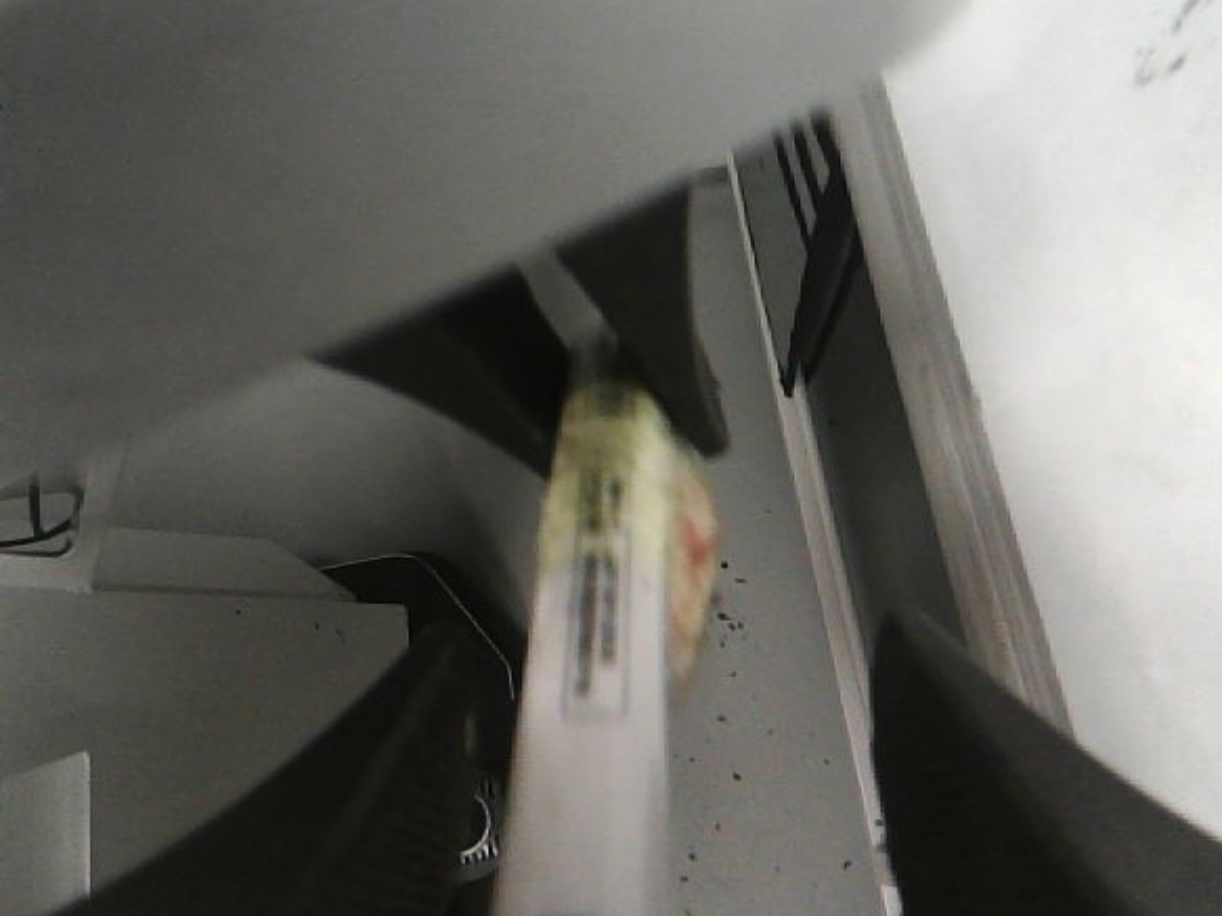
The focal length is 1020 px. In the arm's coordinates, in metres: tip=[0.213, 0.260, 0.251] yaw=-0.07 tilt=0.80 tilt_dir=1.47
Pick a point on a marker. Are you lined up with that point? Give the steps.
Marker: at (598, 730)
Spot straight below the gripper: (685, 692)
Error right in the picture ~ -0.009 m
Error up in the picture ~ -0.007 m
Picture right, in the arm's axes = (cos(yaw), sin(yaw)) = (cos(-0.07), sin(-0.07)) = (0.998, -0.070)
Picture up, in the arm's axes = (-sin(yaw), cos(yaw)) = (0.070, 0.998)
Move = error right * picture right + error up * picture up = -0.009 * (0.998, -0.070) + (-0.007) * (0.070, 0.998) = (-0.009, -0.006) m
New position = tip + move = (0.213, 0.260) + (-0.009, -0.006) = (0.204, 0.254) m
Distance to move = sqrt((-0.009)**2 + (-0.006)**2) = 0.011 m
Lined up (within 0.02 m)? 0.011 < 0.02, so yes
